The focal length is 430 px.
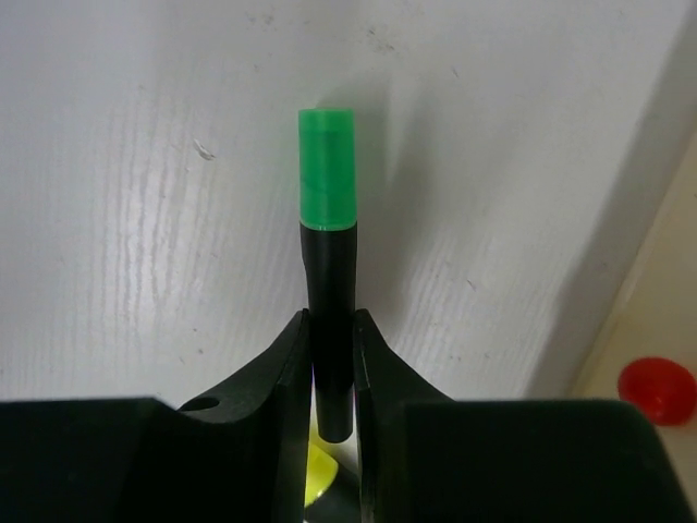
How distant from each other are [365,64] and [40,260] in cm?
12.8

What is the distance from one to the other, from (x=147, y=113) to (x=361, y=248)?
0.080m

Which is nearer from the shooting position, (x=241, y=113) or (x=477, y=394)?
(x=241, y=113)

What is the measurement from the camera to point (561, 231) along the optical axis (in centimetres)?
14.5

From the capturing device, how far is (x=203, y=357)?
0.524 ft

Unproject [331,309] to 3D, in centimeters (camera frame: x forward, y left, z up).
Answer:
(13.0, 0.6, -1.4)

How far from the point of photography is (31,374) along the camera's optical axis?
6.36 inches

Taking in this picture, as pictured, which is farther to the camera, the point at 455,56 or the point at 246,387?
the point at 455,56

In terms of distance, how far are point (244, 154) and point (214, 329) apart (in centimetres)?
6.4

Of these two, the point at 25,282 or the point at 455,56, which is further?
the point at 25,282

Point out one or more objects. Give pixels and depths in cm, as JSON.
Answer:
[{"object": "black marker", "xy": [329, 263], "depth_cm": 12.4}, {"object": "red knob", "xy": [656, 390], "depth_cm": 11.7}, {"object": "bare white desk", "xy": [143, 196], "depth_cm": 14.1}]

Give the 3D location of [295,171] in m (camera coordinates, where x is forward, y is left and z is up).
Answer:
(0.139, 0.018, 0.030)

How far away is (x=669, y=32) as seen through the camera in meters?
0.126

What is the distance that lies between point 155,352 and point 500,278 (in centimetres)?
12.8

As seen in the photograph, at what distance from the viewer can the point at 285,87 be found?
131mm

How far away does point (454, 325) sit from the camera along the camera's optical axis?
0.156m

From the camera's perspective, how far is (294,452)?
0.276 feet

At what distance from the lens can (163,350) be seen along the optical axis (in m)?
0.159
